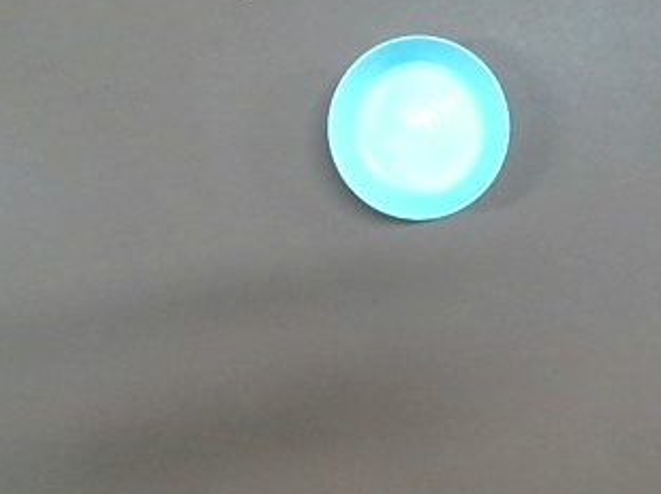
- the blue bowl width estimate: 12.5 centimeters
